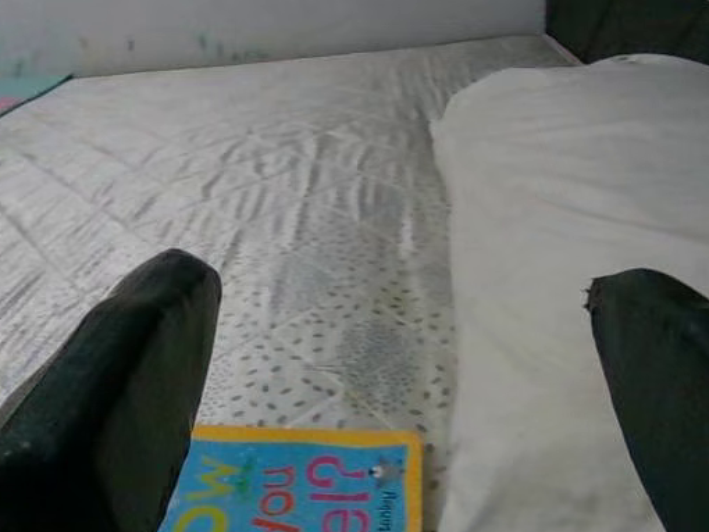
Find the distance between point (444, 296) and the camera. Answer in cm. Digits only.
53.4
Find the distance between the pillow at (580, 250) and the camera. Answer in cm. Digits only.
32.3
Find the distance between the book at (289, 521) and the camera. Answer in cm. Digits only.
34.6
Find the distance between point (110, 397) and the camera. Answer in cm. Digits only.
6.2
Find the distance between point (640, 396) and the camera. Answer in cm. Digits only.
8.8
Find the distance between point (485, 422) and the camera. Answer in cm. Digits only.
29.5
